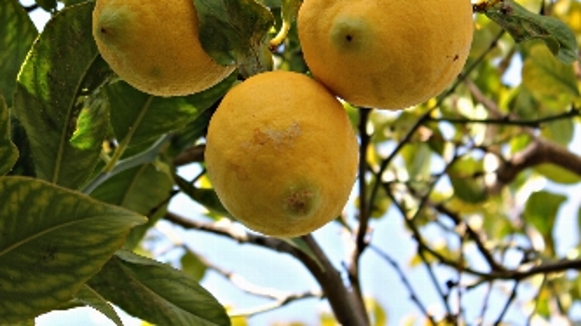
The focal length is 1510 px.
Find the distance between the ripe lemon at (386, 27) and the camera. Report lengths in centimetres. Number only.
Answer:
58.1
